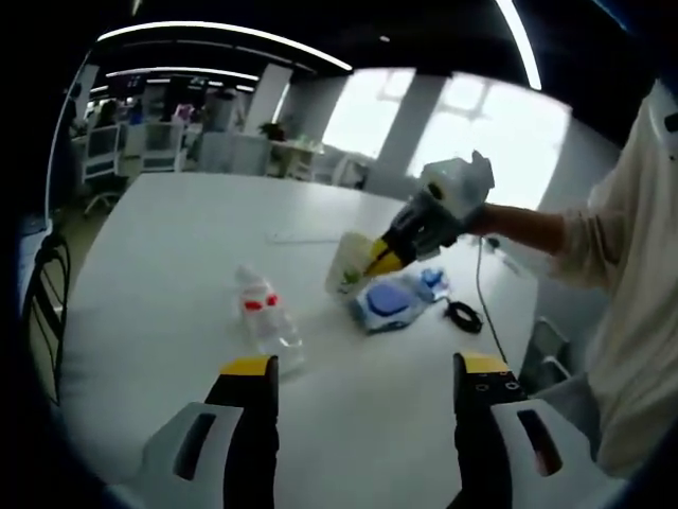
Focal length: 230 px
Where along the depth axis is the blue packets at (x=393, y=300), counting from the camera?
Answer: The camera is 45.0 cm from the blue packets at (x=393, y=300).
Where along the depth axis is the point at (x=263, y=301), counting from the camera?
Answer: The camera is 25.7 cm from the point at (x=263, y=301).
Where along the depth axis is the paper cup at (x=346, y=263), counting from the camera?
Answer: The camera is 29.5 cm from the paper cup at (x=346, y=263).
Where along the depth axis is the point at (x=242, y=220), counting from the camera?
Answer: The camera is 52.1 cm from the point at (x=242, y=220).
